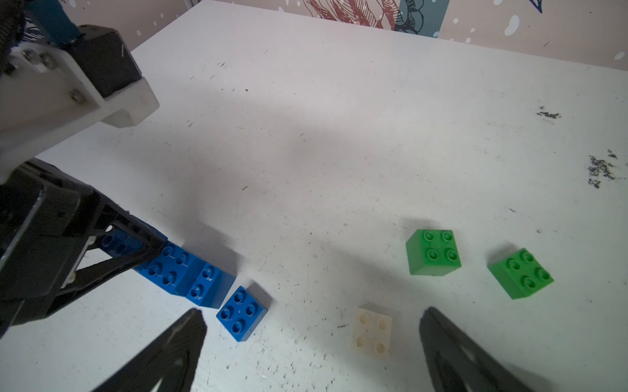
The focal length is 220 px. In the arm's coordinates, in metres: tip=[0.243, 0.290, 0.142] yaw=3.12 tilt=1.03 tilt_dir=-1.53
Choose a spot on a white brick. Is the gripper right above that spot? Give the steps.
White brick: at (373, 334)
Where the gripper would land: (327, 331)
Error right in the image ≈ 0.039 m
Error up in the image ≈ -0.002 m
Image right, in the arm's axes = (cos(yaw), sin(yaw)) = (cos(3.12), sin(3.12)) = (-1.000, 0.022)
Image up, in the arm's axes = (-sin(yaw), cos(yaw)) = (-0.022, -1.000)
Move = error right * image right + error up * image up = 0.039 * (-1.000, 0.022) + (-0.002) * (-0.022, -1.000) = (-0.039, 0.003) m
Target = tip + move = (0.243, 0.290) + (-0.039, 0.003) = (0.204, 0.293) m
Length of the move = sqrt((-0.039)^2 + 0.003^2) = 0.039 m
Lined up (within 0.02 m)? 0.039 >= 0.02, so no
